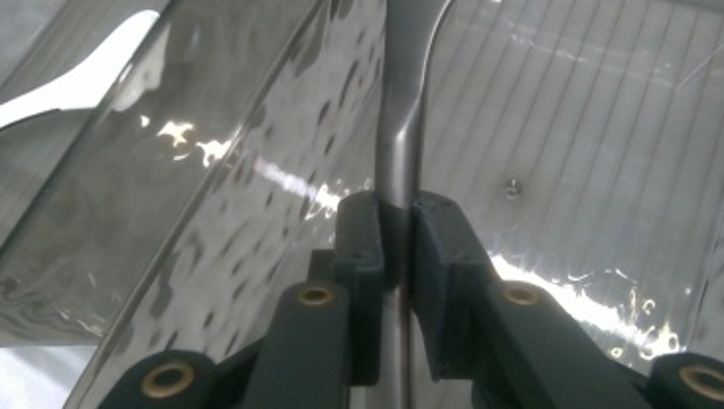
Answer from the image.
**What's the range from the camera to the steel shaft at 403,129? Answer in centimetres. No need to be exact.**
8 centimetres

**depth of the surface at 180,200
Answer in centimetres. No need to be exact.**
17 centimetres

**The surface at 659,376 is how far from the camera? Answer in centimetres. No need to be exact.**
5 centimetres

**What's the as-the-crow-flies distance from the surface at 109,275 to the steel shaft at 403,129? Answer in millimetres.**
128 millimetres

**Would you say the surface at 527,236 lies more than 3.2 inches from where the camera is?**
Yes

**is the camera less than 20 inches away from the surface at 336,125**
Yes

